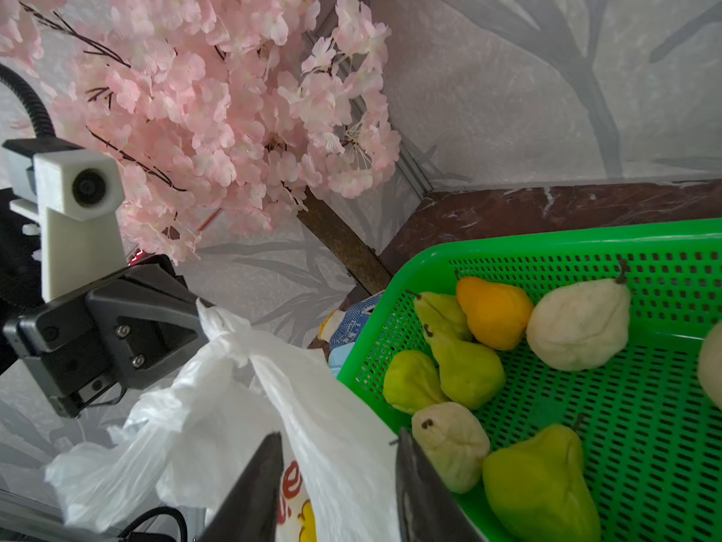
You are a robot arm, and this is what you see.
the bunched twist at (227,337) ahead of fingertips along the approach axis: 6 cm
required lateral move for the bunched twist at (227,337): left
